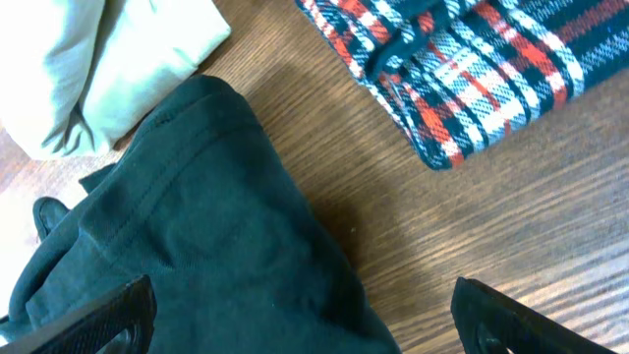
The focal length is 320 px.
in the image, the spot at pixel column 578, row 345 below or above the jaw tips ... below
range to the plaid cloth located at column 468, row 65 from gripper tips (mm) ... 93
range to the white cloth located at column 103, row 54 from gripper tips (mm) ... 187
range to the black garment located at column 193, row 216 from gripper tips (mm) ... 69
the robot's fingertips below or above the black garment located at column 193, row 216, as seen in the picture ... below
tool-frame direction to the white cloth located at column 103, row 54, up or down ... up
